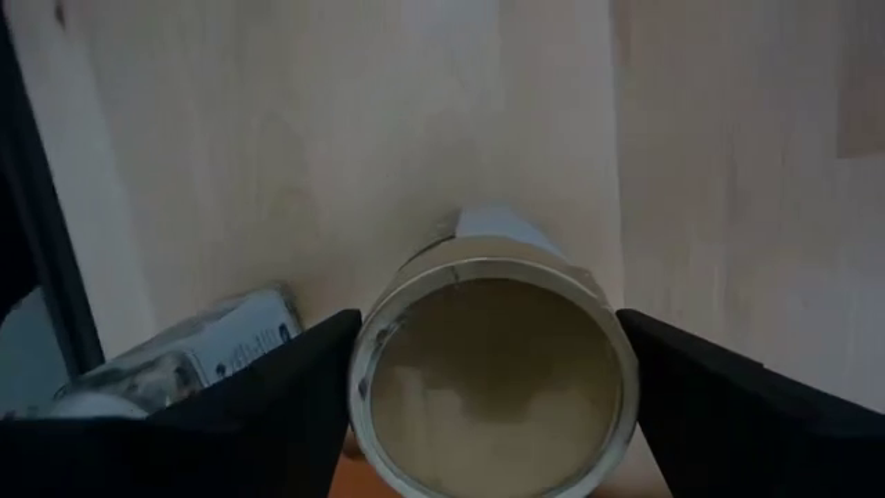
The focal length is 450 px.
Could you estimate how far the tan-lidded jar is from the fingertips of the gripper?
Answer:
0.021 meters
